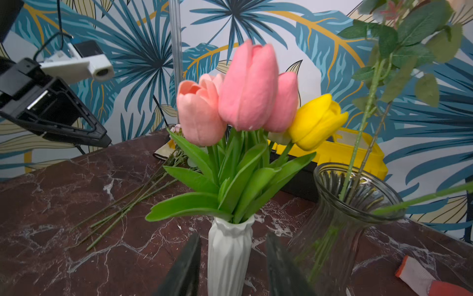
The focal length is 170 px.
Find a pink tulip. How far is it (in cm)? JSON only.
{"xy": [248, 90], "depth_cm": 8.6}
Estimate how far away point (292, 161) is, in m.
0.169
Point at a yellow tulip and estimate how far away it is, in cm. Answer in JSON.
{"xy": [319, 119], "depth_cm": 12.9}
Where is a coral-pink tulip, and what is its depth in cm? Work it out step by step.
Pixel: (202, 124)
Edges: (178, 112), (217, 109)
Apparent span = √((217 - 178)² + (112 - 109)²) = 39 px
Physical span ≈ 2.5 cm
Depth = focal length × physical span / apparent span = 170 × 2.5 / 39 = 10.9 cm
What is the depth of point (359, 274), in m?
0.332
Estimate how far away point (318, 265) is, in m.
0.247
